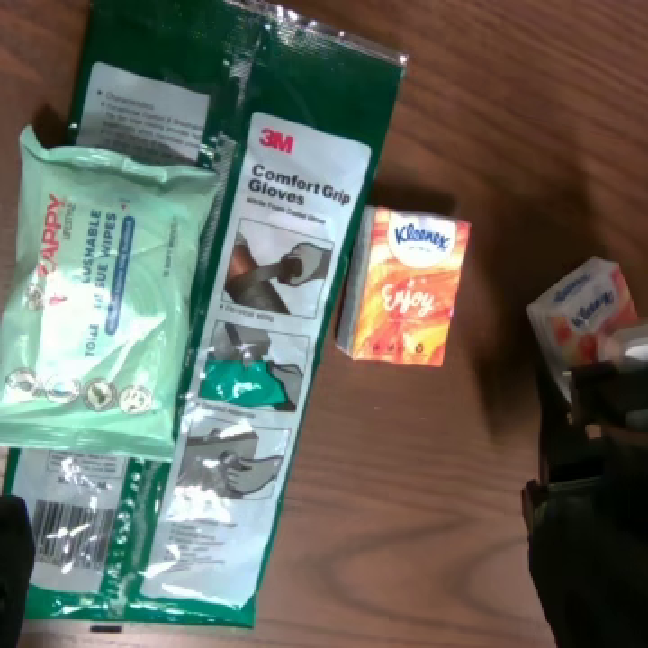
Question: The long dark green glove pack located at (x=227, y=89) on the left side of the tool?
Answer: Yes

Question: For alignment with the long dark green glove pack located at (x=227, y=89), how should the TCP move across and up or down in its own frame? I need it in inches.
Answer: 1 in to the left, 2 in up

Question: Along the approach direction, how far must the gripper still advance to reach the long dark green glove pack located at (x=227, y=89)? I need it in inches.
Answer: 8 in

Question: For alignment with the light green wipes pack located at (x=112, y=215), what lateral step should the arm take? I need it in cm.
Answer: 6 cm to the left

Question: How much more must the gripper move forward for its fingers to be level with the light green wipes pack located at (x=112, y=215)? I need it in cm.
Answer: 15 cm

